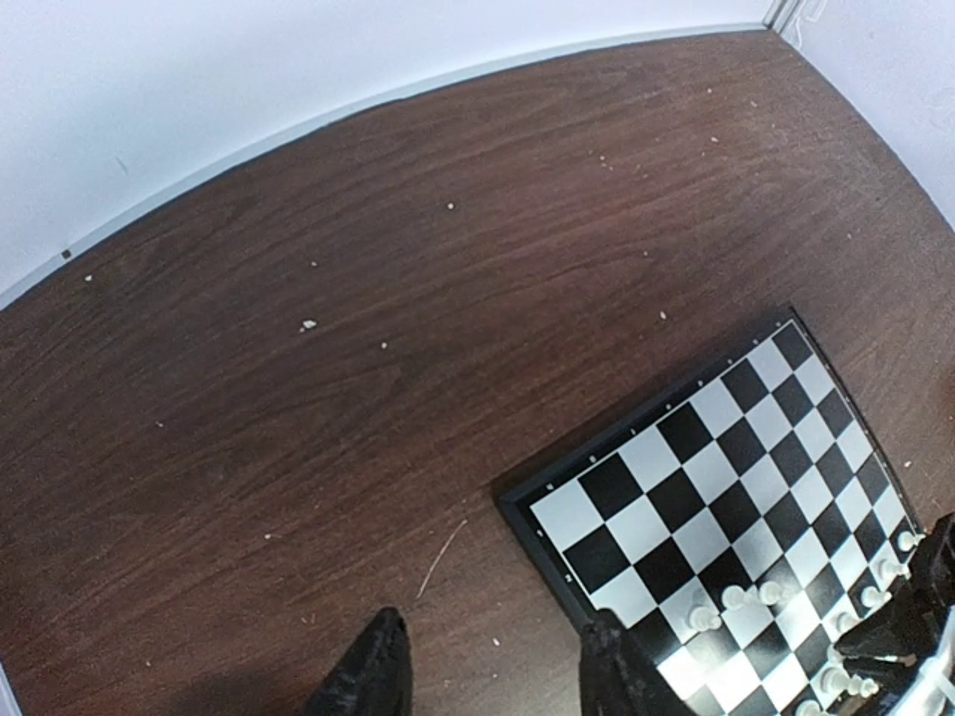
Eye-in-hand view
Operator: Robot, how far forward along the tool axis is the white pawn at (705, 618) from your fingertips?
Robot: Roughly 120 mm.
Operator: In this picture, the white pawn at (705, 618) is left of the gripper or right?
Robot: Right.
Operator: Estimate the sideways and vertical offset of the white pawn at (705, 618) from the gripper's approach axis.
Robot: Right by 130 mm, down by 162 mm.
